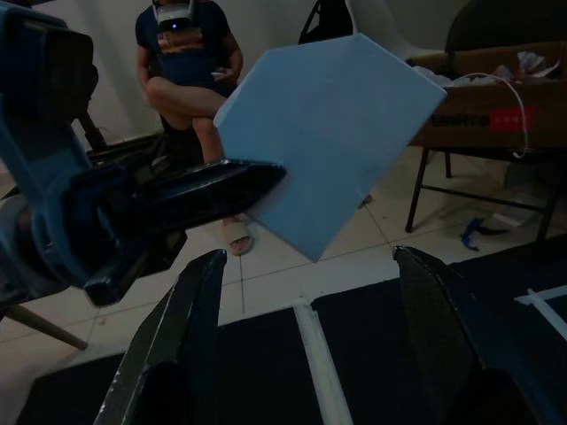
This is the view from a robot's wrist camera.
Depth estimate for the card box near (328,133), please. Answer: Roughly 17.3 cm.
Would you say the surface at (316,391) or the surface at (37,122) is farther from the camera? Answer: The surface at (316,391) is deeper.
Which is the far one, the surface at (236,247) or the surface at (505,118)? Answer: The surface at (236,247), it's more distant.
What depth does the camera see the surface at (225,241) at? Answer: That's 148.1 cm.
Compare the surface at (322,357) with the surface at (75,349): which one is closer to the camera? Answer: The surface at (322,357) sits closer.
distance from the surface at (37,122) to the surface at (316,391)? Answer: I get 89.3 cm.
